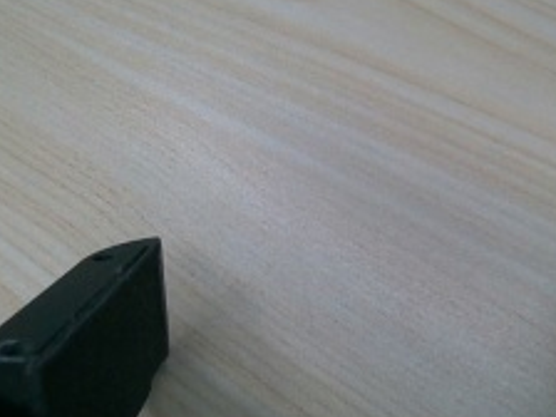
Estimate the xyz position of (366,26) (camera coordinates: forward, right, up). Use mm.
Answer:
(142, 24, 48)

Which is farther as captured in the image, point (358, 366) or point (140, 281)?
point (358, 366)

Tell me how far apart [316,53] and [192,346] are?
0.259 feet

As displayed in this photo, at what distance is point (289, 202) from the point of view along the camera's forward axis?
0.118 meters

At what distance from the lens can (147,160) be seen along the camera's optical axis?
12.7 cm

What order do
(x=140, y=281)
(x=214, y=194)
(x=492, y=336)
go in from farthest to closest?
1. (x=214, y=194)
2. (x=492, y=336)
3. (x=140, y=281)

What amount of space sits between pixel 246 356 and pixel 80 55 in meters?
0.091

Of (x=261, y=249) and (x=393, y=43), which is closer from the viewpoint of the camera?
(x=261, y=249)

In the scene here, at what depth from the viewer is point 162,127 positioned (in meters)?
0.131

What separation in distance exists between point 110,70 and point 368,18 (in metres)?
0.068

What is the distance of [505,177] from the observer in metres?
0.116

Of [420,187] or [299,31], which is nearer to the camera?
[420,187]

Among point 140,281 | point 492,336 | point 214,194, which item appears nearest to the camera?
point 140,281

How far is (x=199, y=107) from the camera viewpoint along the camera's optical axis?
0.133 meters

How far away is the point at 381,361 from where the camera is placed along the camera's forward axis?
0.099 m

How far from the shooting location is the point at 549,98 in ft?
0.410

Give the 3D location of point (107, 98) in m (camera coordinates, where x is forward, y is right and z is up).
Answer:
(0.138, -0.041, 0.027)

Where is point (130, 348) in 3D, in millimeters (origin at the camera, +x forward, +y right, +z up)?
(77, -20, -19)

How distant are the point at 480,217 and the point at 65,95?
10.3cm

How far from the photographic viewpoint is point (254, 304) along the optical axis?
10.7 centimetres

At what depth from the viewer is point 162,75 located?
0.458 ft

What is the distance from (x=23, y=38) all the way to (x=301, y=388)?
4.60 inches

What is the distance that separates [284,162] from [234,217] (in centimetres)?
1.7
